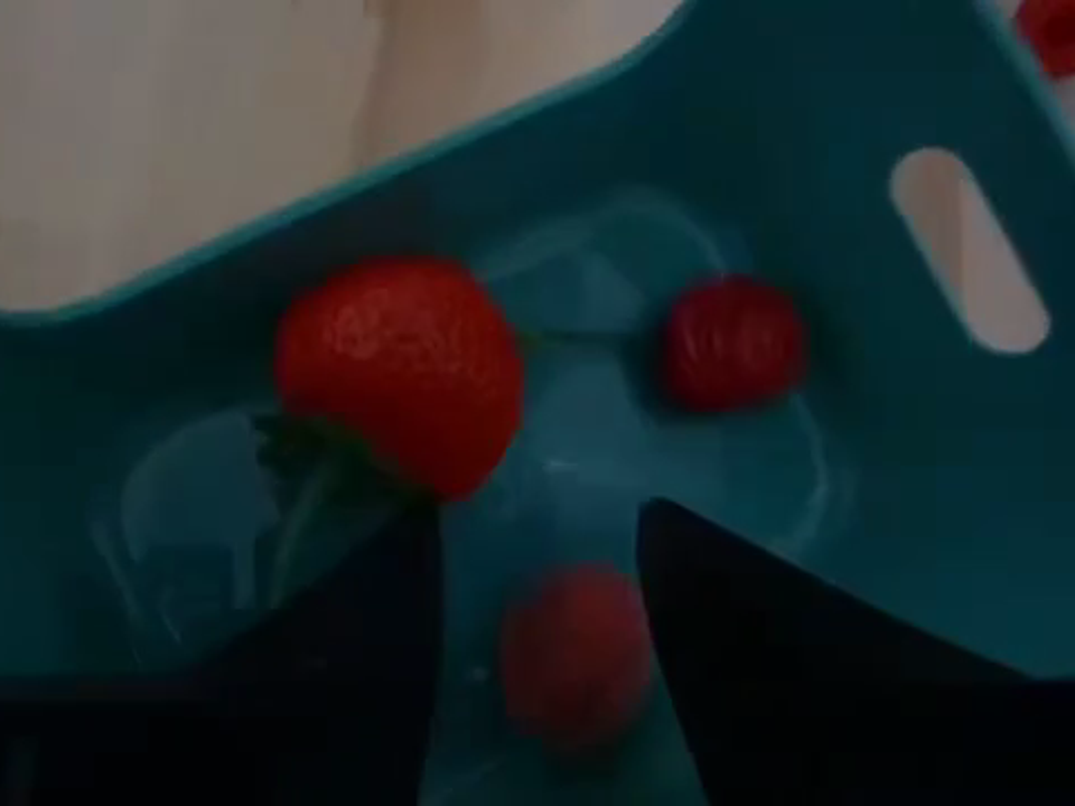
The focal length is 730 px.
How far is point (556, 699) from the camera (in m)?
0.114
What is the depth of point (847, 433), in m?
0.139
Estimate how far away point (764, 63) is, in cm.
11.5
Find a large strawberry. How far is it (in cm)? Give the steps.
Position in the image: (404, 370)
Edge pixels: (300, 296), (520, 422)
Apparent span = sqrt((520 - 300)^2 + (422 - 296)^2) = 254 px
Real span: about 4.0 cm
Depth = focal length * real span / apparent span = 730 * 4.0 / 254 = 11.5 cm
